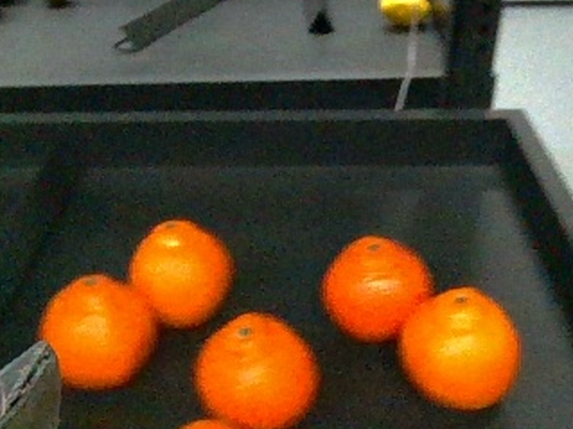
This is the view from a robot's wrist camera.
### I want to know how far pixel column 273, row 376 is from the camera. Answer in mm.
539

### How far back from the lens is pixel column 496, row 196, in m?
0.874

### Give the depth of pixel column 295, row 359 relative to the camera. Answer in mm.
556

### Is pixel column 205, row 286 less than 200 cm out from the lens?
yes

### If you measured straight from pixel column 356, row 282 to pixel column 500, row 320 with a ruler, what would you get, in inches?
5.0

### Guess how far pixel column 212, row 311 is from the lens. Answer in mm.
677

